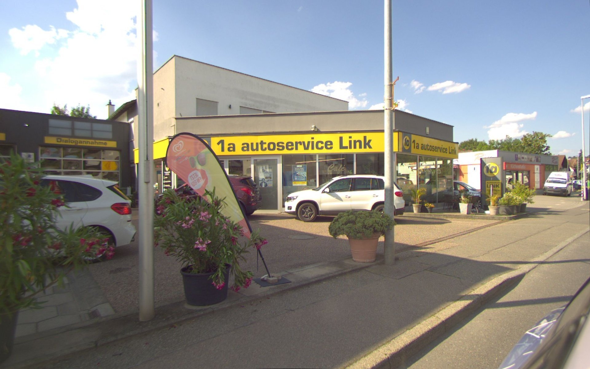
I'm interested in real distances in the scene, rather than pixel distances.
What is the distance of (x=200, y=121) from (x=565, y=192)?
3509cm

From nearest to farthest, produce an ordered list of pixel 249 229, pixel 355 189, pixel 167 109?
pixel 249 229, pixel 355 189, pixel 167 109

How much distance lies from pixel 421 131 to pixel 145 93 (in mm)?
13450

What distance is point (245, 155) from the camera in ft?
43.7

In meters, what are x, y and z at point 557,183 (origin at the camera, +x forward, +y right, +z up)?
(30.32, 26.49, -0.27)

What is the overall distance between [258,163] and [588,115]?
27798 millimetres

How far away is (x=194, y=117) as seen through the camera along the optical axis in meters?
13.6

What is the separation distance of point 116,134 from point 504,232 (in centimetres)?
2064

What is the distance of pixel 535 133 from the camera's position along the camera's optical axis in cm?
6745

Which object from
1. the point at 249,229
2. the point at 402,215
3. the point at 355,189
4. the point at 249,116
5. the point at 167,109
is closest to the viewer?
the point at 249,229

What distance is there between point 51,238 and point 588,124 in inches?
1342

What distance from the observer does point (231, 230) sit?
8.98 meters

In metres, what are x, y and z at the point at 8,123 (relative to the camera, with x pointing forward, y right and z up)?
(16.10, -14.93, 2.91)

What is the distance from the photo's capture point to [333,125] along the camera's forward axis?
1284cm

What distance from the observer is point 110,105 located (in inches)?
1053

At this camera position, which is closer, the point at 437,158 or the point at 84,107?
the point at 437,158

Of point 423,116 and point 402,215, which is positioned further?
point 423,116

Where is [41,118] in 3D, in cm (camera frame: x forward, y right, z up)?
(1700, -1390, 336)

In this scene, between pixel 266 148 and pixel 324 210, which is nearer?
pixel 324 210

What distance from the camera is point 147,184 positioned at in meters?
2.86

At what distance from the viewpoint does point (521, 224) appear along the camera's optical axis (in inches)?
392

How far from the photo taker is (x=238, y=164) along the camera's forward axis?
22159mm

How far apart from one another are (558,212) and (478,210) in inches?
153
